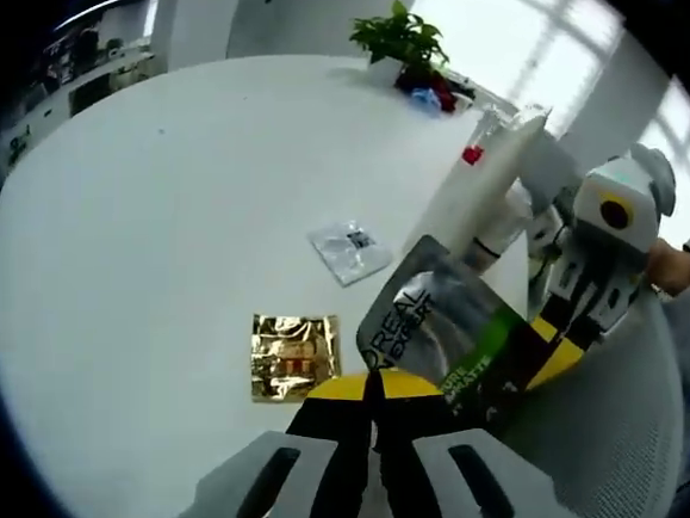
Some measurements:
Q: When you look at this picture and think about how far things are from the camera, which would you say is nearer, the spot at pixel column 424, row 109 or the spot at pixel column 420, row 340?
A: the spot at pixel column 420, row 340
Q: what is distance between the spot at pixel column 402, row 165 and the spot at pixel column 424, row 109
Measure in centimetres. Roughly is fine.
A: approximately 49 cm
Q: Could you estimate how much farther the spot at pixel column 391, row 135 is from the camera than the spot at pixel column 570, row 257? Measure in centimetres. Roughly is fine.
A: approximately 31 cm
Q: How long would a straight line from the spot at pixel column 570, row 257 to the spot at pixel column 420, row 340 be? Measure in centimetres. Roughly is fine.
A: approximately 14 cm
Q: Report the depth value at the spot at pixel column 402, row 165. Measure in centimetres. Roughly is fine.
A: approximately 37 cm
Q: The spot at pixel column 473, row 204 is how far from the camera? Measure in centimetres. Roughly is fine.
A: approximately 13 cm
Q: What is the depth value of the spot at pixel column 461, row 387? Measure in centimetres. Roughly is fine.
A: approximately 12 cm
